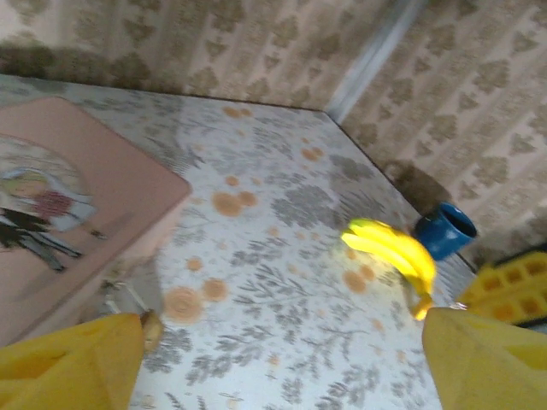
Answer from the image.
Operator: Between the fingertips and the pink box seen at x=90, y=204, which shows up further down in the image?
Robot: the fingertips
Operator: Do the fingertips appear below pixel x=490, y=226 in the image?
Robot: yes
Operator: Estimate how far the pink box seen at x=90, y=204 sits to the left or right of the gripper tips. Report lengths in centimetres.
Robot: 15.5 to the left
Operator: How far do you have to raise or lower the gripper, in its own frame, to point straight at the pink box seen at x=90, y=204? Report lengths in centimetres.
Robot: 4.6 down
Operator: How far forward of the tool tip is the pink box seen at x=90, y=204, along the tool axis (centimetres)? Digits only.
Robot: 17.4
